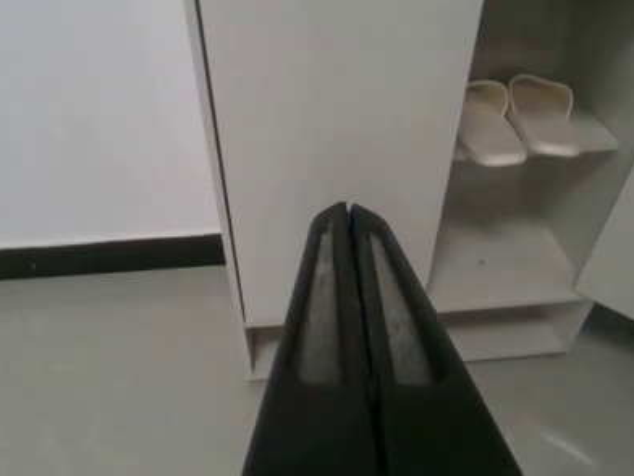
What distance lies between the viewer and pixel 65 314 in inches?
37.98

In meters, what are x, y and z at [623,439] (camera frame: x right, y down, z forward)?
(0.467, 0.307, 0.814)

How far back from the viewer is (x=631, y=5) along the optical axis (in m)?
0.673

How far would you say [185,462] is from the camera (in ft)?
2.566

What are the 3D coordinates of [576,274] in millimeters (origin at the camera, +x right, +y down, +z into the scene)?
(403, 57, 834)

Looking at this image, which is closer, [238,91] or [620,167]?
[238,91]

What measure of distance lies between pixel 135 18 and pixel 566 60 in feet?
2.123

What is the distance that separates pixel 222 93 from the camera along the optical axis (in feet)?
1.664

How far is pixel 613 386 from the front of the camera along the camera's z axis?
0.878m

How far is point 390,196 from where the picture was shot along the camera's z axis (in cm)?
62.6

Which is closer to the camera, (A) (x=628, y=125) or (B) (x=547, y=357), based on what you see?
(A) (x=628, y=125)

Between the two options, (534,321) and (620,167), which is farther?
(534,321)

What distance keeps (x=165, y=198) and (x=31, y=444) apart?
44.5 centimetres

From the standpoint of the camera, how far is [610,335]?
3.107ft

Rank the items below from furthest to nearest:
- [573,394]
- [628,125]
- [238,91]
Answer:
[573,394] > [628,125] > [238,91]

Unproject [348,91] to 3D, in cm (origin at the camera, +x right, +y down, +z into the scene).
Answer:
(3.1, -14.4, 52.8)

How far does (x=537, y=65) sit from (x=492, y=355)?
476mm

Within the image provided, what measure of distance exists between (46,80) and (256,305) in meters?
0.462

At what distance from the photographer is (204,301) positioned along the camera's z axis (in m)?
0.983

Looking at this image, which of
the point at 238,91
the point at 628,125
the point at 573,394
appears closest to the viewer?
the point at 238,91

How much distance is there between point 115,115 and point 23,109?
0.448 feet

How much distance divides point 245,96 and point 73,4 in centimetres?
38.1

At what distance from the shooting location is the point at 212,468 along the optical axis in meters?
0.778
